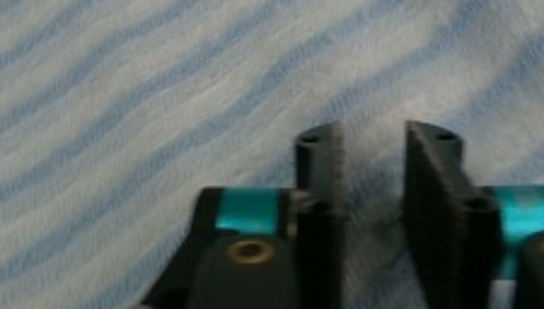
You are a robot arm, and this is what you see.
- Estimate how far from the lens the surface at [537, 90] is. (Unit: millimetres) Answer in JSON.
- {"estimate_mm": 117}
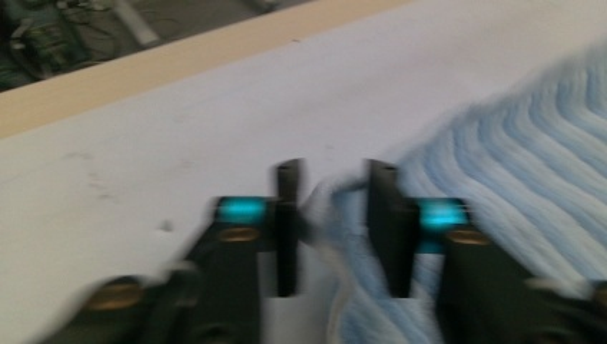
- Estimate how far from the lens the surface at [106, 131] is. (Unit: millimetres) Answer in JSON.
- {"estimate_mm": 165}
